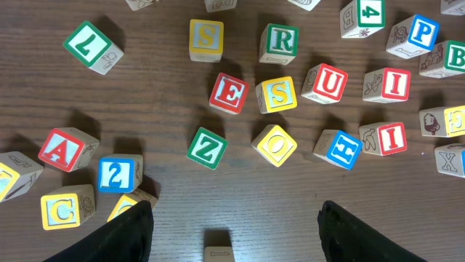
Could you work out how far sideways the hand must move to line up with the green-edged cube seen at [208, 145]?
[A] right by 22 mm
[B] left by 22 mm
B
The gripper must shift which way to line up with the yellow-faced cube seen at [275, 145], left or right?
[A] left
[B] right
B
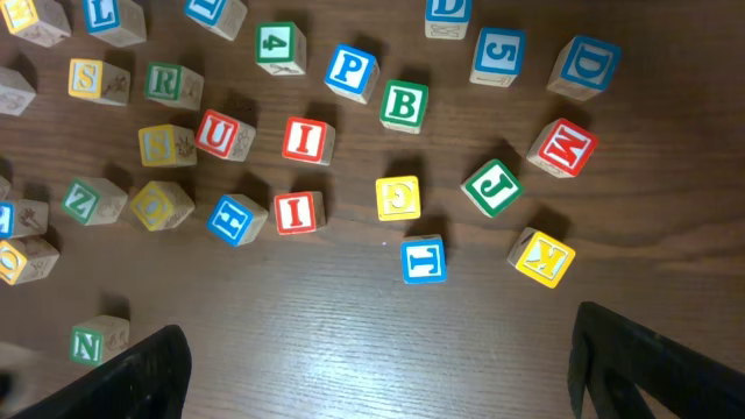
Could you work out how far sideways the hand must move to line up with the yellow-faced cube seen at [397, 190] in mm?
right by 19 mm
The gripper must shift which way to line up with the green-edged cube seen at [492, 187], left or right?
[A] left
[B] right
B
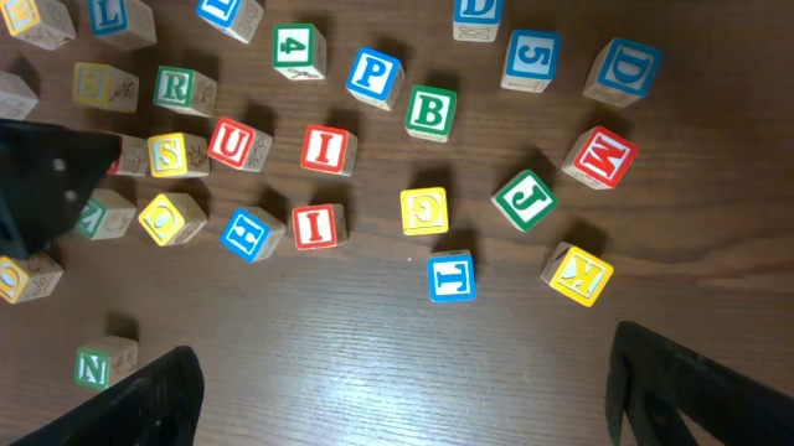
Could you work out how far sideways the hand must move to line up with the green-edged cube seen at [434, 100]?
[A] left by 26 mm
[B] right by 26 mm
B
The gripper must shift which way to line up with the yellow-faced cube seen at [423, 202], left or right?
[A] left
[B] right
B
